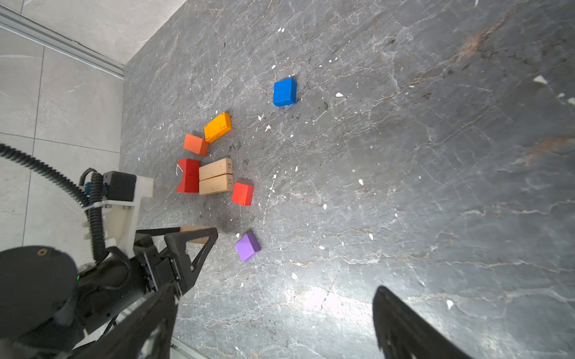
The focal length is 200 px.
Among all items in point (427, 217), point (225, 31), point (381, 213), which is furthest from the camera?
point (225, 31)

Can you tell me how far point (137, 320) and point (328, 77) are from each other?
28.2 centimetres

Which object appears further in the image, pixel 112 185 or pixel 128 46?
pixel 128 46

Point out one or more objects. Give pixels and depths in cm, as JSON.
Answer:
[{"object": "red-orange cube", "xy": [195, 144], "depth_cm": 39.0}, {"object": "blue cube", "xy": [284, 92], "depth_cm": 28.0}, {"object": "orange bar", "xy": [218, 126], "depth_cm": 35.7}]

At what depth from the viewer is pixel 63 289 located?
0.459 feet

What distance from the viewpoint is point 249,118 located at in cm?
33.6

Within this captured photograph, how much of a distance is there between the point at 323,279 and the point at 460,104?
0.219 metres

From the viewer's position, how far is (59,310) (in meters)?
0.135

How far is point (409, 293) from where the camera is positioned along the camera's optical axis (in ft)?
0.644

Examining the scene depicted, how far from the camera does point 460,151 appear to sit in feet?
0.600

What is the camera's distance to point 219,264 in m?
0.350

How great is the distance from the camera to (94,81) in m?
0.680

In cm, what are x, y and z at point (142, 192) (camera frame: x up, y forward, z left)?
(-1.3, 24.4, 16.0)

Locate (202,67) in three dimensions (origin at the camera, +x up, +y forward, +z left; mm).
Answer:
(222, 423, 152)

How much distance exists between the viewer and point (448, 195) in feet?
0.607

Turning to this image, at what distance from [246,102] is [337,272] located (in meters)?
0.278

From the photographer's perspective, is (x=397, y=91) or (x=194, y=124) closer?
(x=397, y=91)

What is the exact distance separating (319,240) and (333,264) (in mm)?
30
